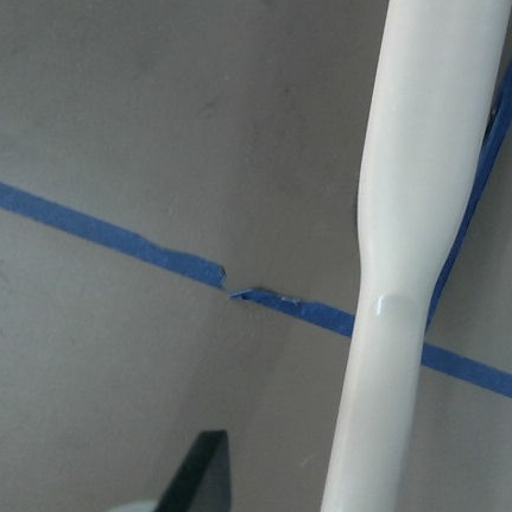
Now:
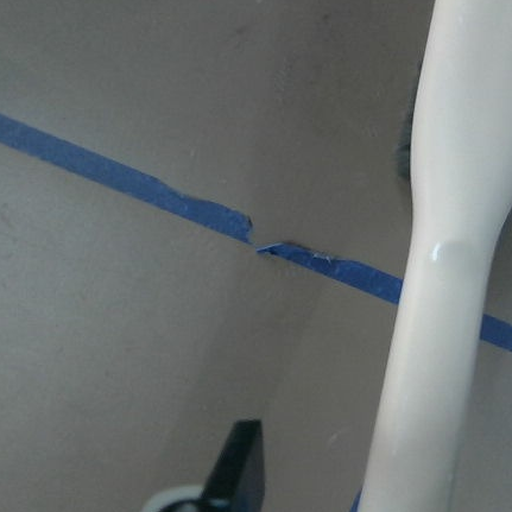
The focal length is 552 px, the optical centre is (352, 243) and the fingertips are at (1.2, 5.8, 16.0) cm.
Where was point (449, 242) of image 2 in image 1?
[389, 296]
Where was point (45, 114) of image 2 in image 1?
[37, 180]
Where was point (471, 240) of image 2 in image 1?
[408, 293]
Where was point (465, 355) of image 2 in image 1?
[406, 393]
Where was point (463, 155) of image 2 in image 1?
[400, 220]
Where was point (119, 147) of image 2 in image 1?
[104, 208]
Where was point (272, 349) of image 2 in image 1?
[246, 384]
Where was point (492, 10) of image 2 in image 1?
[420, 99]
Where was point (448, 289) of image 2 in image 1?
[389, 337]
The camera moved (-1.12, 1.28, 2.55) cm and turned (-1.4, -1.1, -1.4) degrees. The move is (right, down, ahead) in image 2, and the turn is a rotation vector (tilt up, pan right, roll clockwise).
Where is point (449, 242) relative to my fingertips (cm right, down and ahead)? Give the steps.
In image 1: (389, 296)
Lens distortion: small
Without the rotation = (389, 296) rotated by (1.4, 1.1, 1.4) degrees = (398, 284)
Shift in x = 398 - 449 = -51 px
Pixels from centre = 398 - 352 = 46 px
Depth = (focal length * move right - pixels from centre * move ahead) / shift = (552 * (-1.12) - 46 * 2.55) / (-51) = (-618.24 - 117.3) / (-51) = -735.54 / (-51) = 14.4 cm
Right of the camera = (x - centre x) * depth / focal length = (449 - 352) * 14.4 / 552 = 2.5 cm
Down from the camera = (y - centre y) * depth / focal length = (242 - 243) * 14.4 / 552 = 0.0 cm
From the fingertips = (right, down, depth) - fingertips = (2.5, 0.0, 14.4) - (1.2, 5.8, 16.0) = (1.3, -5.8, -1.6) cm
Between the fingers? no
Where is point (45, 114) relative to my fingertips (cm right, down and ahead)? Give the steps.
In image 1: (37, 180)
Lens distortion: small
Without the rotation = (37, 180) rotated by (1.4, 1.1, 1.4) degrees = (52, 160)
Shift in y = 160 - 114 = 46 px
Pixels from centre = 160 - 243 = -83 px
Depth = (focal length * move down - pixels from centre * move ahead) / shift = (552 * 1.28 - (-83) * 2.55) / 46 = (706.56 - (-211.65)) / 46 = 918.21 / 46 = 20.0 cm
Right of the camera = (x - centre x) * depth / focal length = (45 - 352) * 20.0 / 552 = -11.1 cm
Down from the camera = (y - centre y) * depth / focal length = (114 - 243) * 20.0 / 552 = -4.7 cm
From the fingertips = (right, down, depth) - fingertips = (-11.1, -4.7, 20.0) - (1.2, 5.8, 16.0) = (-12.3, -10.5, 4.0) cm
Between the fingers? no
